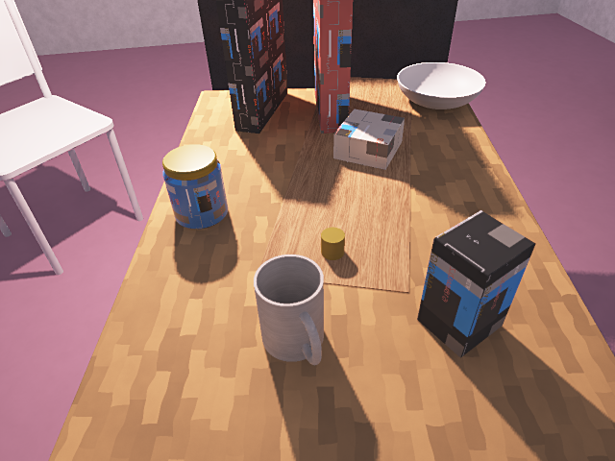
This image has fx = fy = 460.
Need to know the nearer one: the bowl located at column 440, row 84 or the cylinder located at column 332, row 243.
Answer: cylinder
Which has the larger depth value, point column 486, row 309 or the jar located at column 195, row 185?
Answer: jar located at column 195, row 185
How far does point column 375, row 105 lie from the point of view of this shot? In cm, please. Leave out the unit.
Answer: 100.5
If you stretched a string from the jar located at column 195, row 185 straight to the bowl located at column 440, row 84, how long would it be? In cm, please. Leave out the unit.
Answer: 66.7
